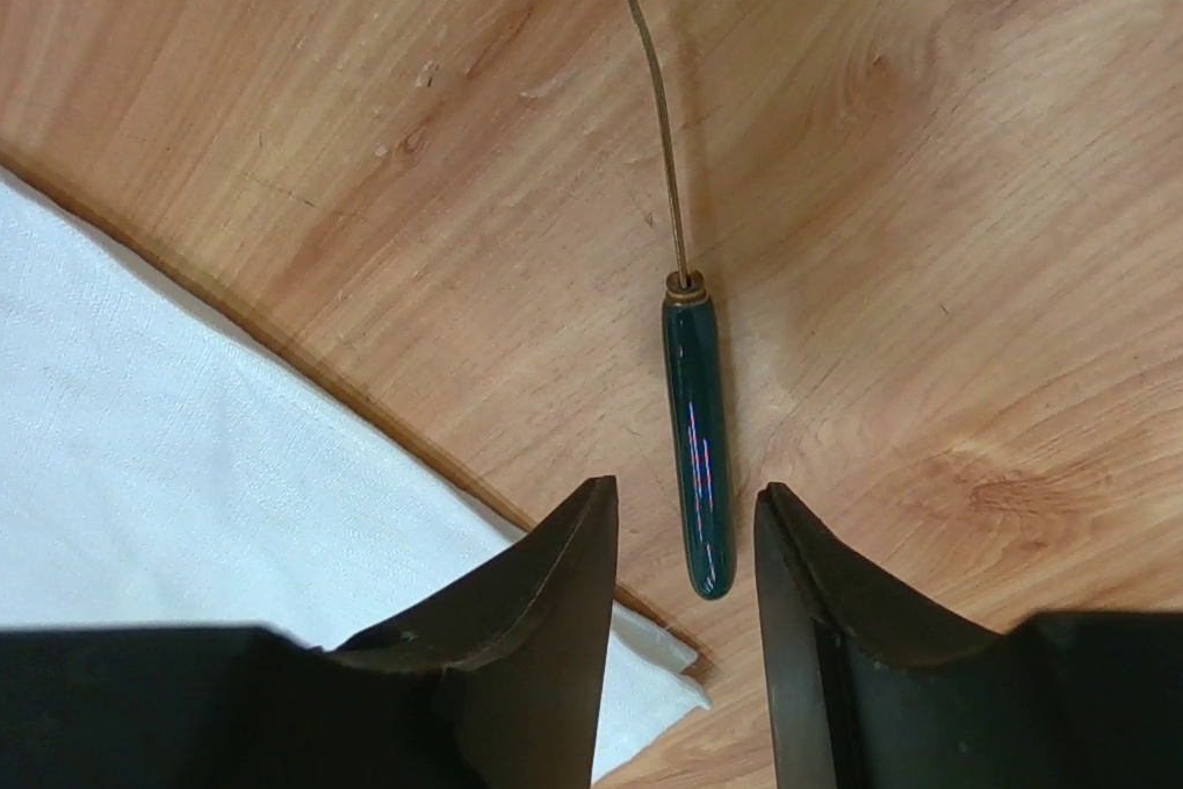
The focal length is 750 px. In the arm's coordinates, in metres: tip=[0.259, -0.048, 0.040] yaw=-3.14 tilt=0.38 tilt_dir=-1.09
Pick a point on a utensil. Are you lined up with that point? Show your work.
Utensil: at (698, 413)
Where the gripper would land: (697, 448)
Offset right in the image ~ 0.000 m
Offset up in the image ~ 0.009 m
Image right, in the arm's axes = (cos(yaw), sin(yaw)) = (cos(-3.14), sin(-3.14)) = (-1.000, -0.002)
Image up, in the arm's axes = (-sin(yaw), cos(yaw)) = (0.002, -1.000)
Move = offset right * image right + offset up * image up = 0.000 * (-1.000, -0.002) + 0.009 * (0.002, -1.000) = (0.000, -0.009) m
Goal = tip + move = (0.259, -0.048) + (0.000, -0.009) = (0.259, -0.057) m
Distance to move = sqrt(0.000**2 + (-0.009)**2) = 0.009 m
Lined up (within 0.02 m)? 0.009 < 0.02, so yes
